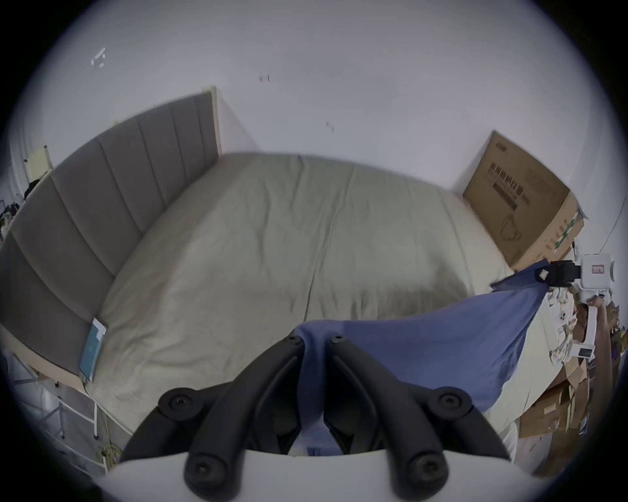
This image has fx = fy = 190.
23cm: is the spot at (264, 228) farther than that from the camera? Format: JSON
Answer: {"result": true}
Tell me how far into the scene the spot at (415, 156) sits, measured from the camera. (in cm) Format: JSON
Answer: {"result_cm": 82.5}
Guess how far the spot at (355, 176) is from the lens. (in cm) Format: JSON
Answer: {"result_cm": 77.4}
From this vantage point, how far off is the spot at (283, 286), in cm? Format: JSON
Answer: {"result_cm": 39.0}
